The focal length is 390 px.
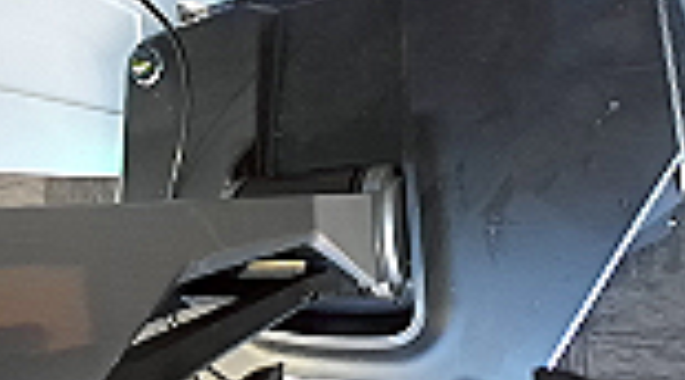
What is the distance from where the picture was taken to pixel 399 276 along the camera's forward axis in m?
0.34

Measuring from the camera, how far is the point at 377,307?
1.422 ft

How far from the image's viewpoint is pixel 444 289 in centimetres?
38.1

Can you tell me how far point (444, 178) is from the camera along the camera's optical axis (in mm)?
394

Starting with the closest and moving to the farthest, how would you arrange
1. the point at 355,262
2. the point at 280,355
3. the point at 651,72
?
the point at 355,262
the point at 651,72
the point at 280,355

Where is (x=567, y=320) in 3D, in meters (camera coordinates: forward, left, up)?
(0.342, -0.203, -0.117)

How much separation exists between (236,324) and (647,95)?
15.28 inches

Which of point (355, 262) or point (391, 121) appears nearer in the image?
point (355, 262)

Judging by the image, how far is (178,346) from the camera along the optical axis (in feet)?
0.50

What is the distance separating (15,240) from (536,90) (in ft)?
1.32

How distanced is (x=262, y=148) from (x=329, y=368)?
27.2 cm

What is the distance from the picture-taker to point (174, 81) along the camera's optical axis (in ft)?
1.77

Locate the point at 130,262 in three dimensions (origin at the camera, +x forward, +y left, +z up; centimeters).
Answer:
(12.5, 6.9, -2.4)

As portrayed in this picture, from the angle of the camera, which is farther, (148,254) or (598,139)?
(598,139)

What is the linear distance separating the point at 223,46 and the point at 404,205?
0.34 m

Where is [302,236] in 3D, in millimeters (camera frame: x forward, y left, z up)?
(238, 24, -29)

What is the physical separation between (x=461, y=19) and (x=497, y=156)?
0.15m

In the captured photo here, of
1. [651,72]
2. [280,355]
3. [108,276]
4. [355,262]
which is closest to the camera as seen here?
[108,276]

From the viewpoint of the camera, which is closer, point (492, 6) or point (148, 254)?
point (148, 254)

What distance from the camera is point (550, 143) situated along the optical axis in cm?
36.5

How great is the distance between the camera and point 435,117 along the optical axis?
406 mm

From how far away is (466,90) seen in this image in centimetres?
39.8

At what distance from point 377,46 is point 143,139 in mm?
351
